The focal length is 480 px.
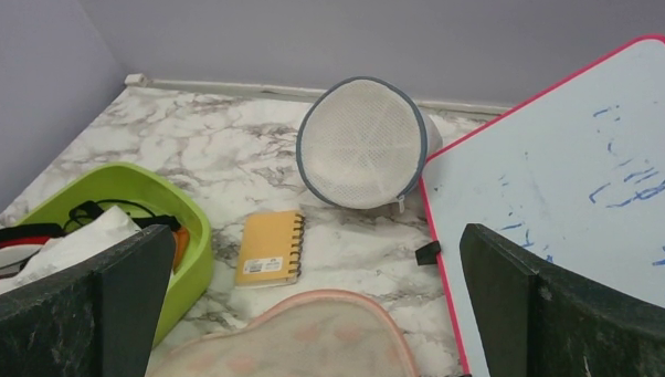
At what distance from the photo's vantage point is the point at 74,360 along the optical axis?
0.094 metres

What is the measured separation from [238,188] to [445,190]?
0.311 meters

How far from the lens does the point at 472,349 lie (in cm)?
44.9

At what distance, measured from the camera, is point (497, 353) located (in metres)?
0.119

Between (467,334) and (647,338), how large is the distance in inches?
16.69

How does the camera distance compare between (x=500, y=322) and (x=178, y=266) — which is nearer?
(x=500, y=322)

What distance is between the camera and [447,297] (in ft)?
1.620

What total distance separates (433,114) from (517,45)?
0.157 metres

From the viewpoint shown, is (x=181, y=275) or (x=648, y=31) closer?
(x=181, y=275)

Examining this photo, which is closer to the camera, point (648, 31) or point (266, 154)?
point (648, 31)

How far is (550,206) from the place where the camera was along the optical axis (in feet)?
1.524

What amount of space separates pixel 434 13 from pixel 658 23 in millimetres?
271

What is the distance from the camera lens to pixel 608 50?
60.6cm

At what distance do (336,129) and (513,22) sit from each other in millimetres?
277

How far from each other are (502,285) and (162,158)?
75.6 centimetres

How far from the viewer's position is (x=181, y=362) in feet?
1.753

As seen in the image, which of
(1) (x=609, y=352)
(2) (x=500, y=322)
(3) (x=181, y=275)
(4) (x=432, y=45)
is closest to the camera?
(1) (x=609, y=352)

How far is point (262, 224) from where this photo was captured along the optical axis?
0.640m

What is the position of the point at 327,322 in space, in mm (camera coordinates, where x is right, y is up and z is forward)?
(-5, -145, 525)

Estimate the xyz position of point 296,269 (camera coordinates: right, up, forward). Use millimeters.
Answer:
(-43, -97, 581)

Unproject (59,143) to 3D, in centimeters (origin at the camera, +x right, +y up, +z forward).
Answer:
(-52.3, 8.7, 91.1)

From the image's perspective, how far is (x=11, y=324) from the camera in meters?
0.076

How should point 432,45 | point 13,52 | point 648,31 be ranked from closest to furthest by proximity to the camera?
point 648,31
point 432,45
point 13,52
